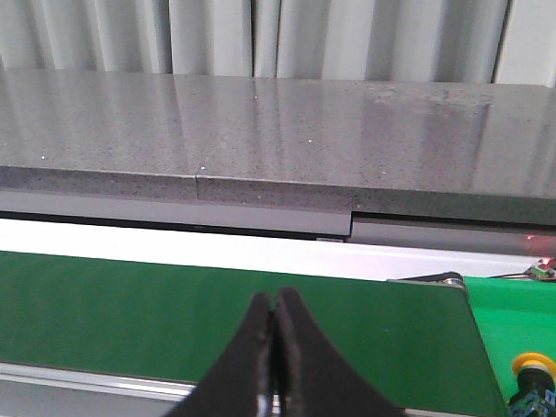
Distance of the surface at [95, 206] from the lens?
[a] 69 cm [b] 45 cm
a
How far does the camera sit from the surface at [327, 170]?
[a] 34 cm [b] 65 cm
b
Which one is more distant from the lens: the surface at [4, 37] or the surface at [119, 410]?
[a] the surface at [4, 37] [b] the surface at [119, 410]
a
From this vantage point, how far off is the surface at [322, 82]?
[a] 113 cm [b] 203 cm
a
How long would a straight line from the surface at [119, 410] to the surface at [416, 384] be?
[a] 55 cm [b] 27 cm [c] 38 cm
b
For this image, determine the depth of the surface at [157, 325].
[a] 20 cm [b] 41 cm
b
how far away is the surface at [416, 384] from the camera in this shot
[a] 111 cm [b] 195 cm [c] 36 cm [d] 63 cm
c
